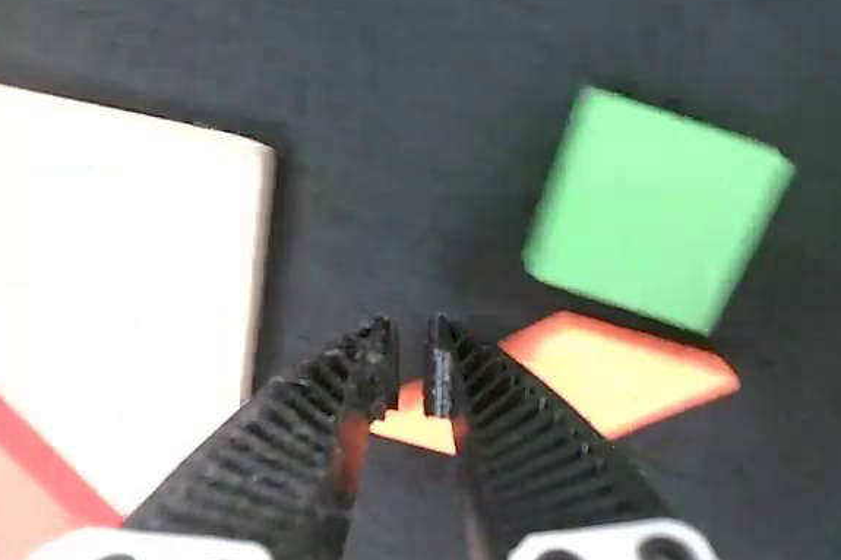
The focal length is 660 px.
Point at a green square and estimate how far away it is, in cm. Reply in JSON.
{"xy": [660, 201], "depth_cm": 12.1}
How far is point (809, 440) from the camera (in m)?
0.15
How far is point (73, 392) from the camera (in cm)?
14.5
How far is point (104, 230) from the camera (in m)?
0.13
